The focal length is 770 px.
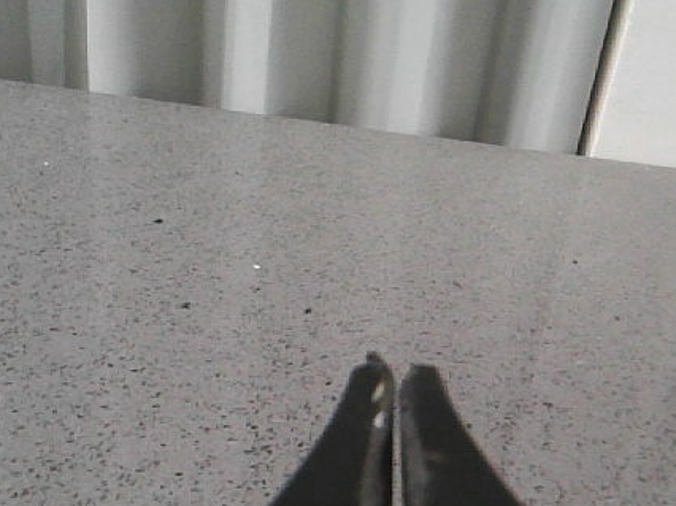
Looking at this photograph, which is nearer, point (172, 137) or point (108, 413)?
point (108, 413)

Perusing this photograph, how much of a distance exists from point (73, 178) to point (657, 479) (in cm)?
37.9

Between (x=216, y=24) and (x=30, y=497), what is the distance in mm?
454

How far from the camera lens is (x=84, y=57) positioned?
65.8 centimetres

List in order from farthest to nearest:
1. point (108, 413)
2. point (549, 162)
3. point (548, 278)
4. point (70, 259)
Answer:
point (549, 162) > point (548, 278) > point (70, 259) > point (108, 413)

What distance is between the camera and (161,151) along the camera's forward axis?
55.9 cm

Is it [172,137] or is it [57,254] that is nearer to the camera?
[57,254]

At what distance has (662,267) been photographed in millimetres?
478

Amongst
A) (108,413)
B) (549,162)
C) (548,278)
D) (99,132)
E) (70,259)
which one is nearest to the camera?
(108,413)

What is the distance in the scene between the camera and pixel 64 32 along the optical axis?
66.9 cm

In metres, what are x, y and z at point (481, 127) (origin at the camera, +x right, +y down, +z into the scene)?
(0.126, -0.110, 0.671)

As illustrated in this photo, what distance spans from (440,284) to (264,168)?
0.586 feet

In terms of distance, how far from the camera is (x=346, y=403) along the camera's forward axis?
100mm

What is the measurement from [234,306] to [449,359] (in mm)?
110

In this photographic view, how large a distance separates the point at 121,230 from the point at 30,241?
46mm

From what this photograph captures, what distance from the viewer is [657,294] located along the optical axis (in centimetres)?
44.7

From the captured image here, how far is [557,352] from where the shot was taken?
385mm

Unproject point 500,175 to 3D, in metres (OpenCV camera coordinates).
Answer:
(0.125, -0.060, 0.589)

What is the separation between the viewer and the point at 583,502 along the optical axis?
0.30 meters

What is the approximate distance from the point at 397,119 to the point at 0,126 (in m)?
0.30

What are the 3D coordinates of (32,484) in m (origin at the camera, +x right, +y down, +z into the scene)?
(-0.105, 0.080, 0.286)

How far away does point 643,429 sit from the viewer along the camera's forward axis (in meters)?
0.34

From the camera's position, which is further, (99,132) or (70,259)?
(99,132)
